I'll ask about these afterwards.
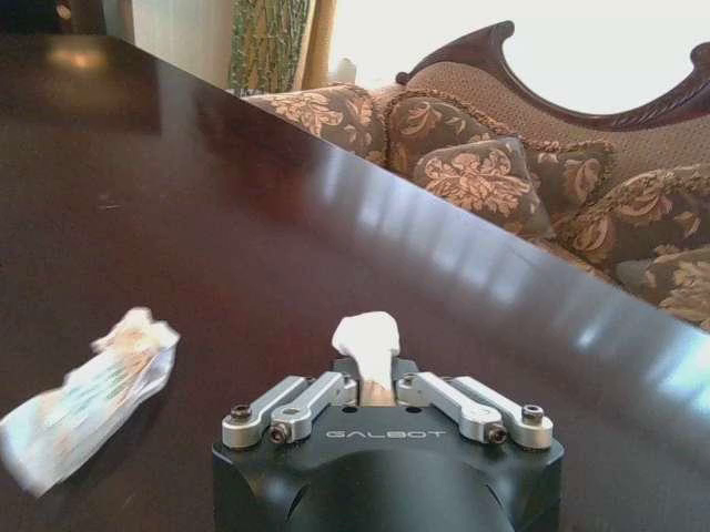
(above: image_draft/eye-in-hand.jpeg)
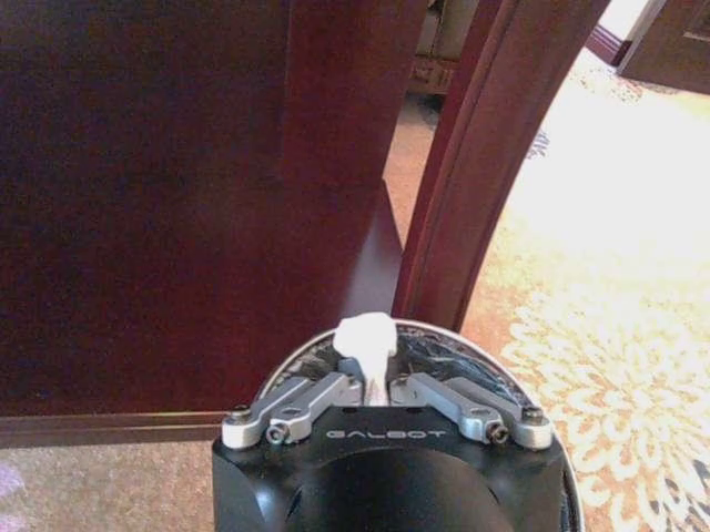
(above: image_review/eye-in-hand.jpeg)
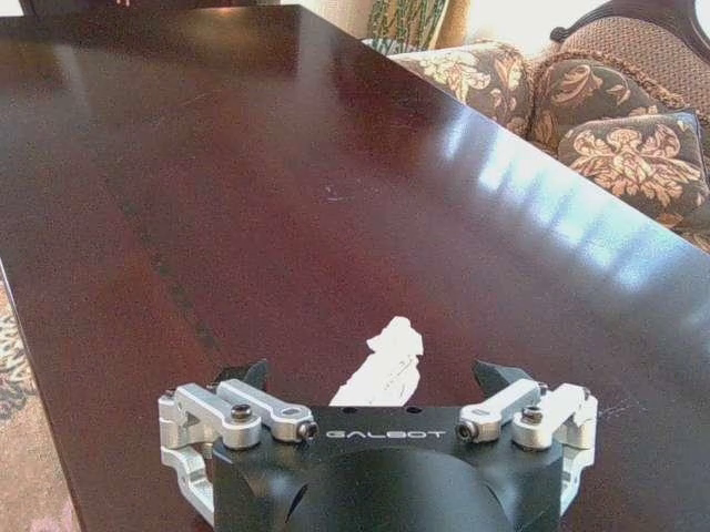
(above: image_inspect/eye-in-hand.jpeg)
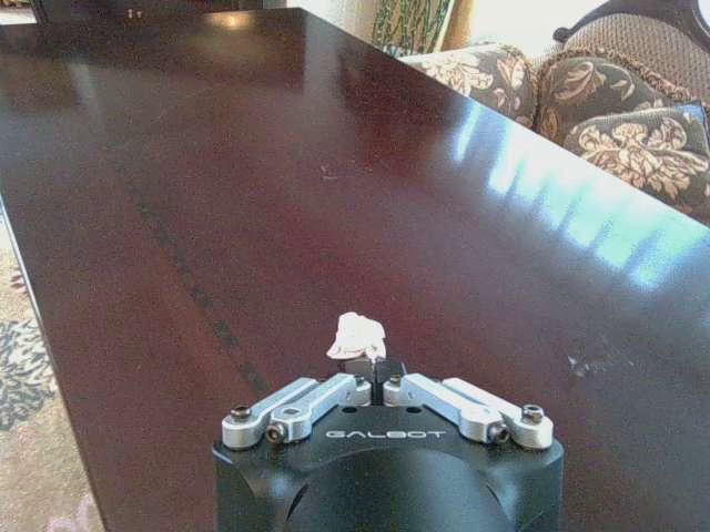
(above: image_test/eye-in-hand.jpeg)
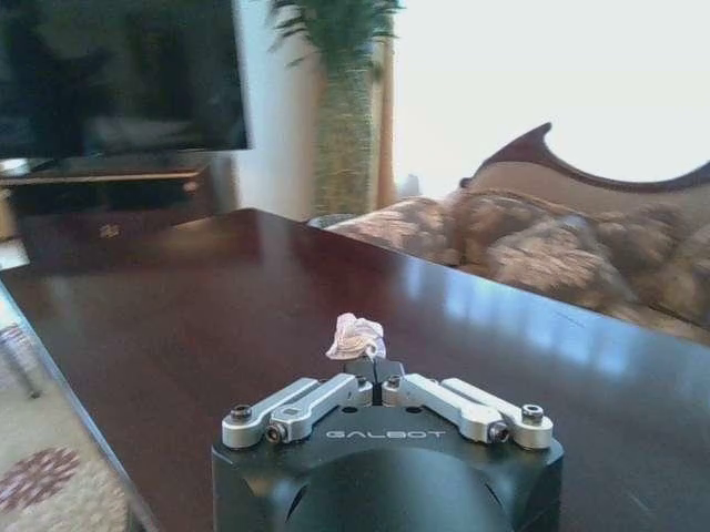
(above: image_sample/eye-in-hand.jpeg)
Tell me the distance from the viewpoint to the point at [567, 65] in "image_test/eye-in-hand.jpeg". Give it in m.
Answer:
1.28
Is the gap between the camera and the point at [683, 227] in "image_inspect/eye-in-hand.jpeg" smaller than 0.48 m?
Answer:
No
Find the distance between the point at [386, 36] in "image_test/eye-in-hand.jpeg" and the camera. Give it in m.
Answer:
2.58
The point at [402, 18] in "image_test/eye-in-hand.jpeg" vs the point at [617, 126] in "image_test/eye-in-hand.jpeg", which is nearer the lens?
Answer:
point at [617, 126] in "image_test/eye-in-hand.jpeg"
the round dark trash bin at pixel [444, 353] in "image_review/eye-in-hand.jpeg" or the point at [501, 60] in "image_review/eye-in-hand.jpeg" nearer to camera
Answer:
point at [501, 60] in "image_review/eye-in-hand.jpeg"
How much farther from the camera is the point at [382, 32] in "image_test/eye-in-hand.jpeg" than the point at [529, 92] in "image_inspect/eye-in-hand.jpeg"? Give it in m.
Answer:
1.28
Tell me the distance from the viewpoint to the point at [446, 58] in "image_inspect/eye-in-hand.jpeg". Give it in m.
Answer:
1.21
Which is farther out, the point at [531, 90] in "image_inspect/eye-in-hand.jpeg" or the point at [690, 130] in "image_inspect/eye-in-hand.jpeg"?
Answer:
point at [531, 90] in "image_inspect/eye-in-hand.jpeg"
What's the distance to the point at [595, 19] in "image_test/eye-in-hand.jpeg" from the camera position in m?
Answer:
1.39
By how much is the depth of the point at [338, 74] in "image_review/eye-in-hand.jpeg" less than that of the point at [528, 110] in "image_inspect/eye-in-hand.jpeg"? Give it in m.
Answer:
0.71
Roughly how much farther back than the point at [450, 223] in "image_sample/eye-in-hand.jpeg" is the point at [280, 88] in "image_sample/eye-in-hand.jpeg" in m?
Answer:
1.06
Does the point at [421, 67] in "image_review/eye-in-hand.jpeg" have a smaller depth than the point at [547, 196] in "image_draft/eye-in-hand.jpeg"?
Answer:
Yes
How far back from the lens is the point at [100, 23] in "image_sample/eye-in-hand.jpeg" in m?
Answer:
2.06
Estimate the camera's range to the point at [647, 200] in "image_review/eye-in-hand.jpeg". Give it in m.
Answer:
1.06
